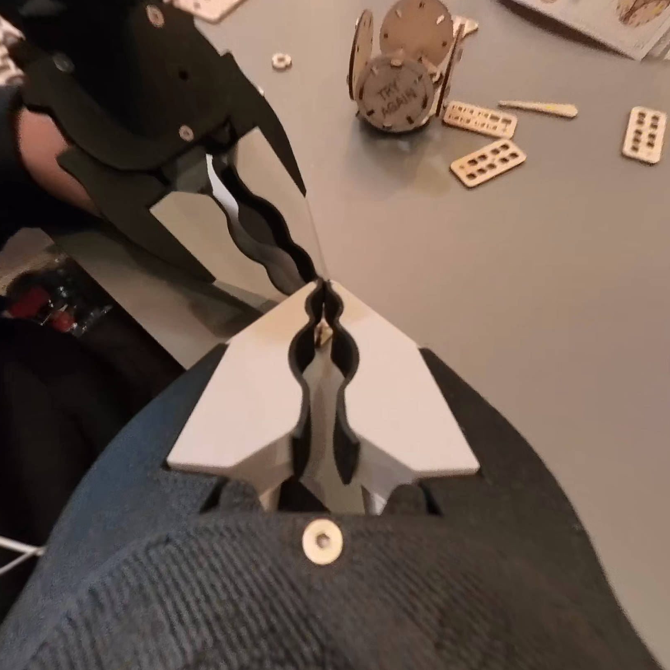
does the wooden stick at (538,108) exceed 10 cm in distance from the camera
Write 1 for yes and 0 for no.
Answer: 1
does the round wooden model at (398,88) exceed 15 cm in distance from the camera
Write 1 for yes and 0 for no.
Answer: 1
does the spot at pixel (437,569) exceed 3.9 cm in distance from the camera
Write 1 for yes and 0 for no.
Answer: 1
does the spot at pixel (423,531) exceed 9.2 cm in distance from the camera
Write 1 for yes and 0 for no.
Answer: 0
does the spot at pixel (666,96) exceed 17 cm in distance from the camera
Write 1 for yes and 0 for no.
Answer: 1
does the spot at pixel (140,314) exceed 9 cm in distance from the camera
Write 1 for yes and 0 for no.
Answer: 1
